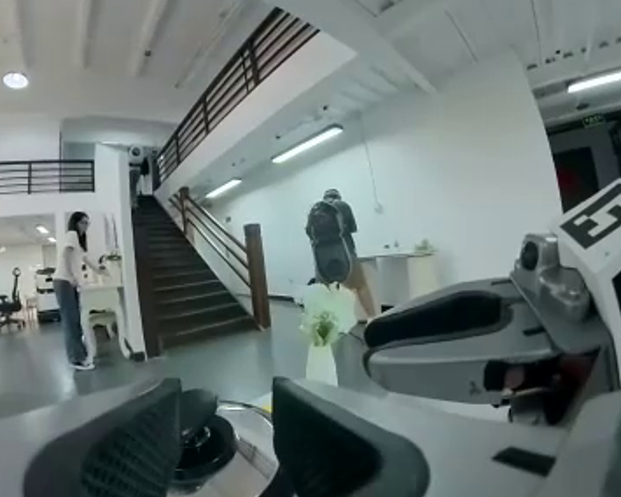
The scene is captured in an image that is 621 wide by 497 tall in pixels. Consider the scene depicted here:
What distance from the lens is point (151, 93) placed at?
5505 mm

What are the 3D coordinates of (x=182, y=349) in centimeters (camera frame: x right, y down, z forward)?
(-128.0, 107.9, 242.8)

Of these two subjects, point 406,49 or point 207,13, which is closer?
point 406,49

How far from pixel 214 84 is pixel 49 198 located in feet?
14.16

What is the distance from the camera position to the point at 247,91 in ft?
10.02

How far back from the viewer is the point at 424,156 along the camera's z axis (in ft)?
9.86

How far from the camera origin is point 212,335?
279.7 cm

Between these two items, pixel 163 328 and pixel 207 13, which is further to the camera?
pixel 207 13

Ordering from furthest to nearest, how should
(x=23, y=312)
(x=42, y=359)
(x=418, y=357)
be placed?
(x=23, y=312), (x=42, y=359), (x=418, y=357)

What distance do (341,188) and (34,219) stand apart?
19.768ft

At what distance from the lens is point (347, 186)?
12.184 ft

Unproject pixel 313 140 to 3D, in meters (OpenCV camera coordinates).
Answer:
(0.088, -1.357, 3.298)

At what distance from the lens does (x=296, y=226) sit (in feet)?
14.41

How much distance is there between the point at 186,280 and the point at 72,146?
4848 millimetres

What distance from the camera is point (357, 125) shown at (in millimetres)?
3499

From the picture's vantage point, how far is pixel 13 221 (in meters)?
3.10

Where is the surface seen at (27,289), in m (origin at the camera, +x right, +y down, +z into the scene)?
(-5.480, 0.866, 3.242)

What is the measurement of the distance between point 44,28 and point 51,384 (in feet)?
21.30

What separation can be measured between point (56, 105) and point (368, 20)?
661.3 cm

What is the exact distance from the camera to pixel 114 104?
4.85 m

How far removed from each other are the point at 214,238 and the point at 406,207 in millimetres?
2765

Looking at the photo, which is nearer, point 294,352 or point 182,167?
point 294,352

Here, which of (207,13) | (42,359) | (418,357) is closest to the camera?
(418,357)
